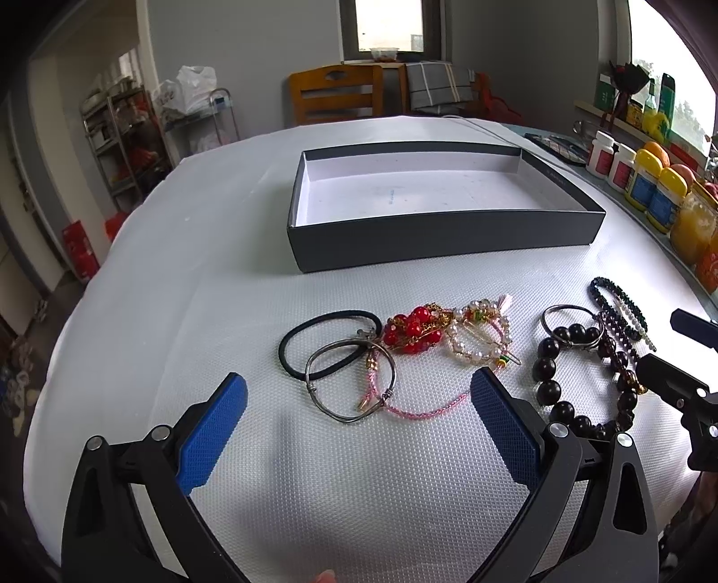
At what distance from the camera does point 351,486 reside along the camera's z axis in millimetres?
105

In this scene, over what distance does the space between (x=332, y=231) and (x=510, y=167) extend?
0.977 ft

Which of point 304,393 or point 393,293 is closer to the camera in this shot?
point 304,393

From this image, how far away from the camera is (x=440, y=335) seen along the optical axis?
15.3cm

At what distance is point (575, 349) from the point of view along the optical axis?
0.139 m

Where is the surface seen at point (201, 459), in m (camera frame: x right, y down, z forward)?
(-0.048, 0.050, 0.063)

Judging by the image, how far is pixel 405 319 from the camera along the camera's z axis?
0.147 m

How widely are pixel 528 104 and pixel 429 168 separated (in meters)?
1.148

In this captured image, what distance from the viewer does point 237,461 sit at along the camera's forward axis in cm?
11.3

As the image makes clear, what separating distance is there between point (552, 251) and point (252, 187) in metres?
0.351

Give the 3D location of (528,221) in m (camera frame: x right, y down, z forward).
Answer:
(0.134, -0.060, 0.183)

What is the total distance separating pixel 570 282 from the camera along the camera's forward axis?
0.590 ft

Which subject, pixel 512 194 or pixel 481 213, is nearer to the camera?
pixel 481 213

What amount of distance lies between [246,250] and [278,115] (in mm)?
1214

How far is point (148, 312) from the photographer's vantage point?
187 mm

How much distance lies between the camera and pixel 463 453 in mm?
111
